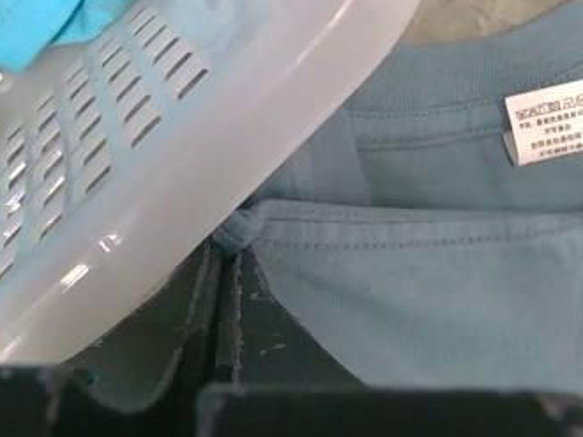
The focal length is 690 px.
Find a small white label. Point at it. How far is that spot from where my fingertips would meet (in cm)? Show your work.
Where the fingertips would meet: at (227, 253), depth: about 14.9 cm
Small white label: at (553, 119), depth: about 20.5 cm
Forward = object depth - fingertip depth = 20.5 - 14.9 = 5.6 cm
Right of the fingertips: about 9.5 cm
Down from the fingertips: about -3.3 cm
Total distance = sqrt(forward^2 + right^2 + down^2) = sqrt(5.6^2 + 9.5^2 + (-3.3)^2) = 11.5 cm
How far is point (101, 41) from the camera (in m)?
0.175
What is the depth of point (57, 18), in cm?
16.7
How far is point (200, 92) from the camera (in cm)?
10.9
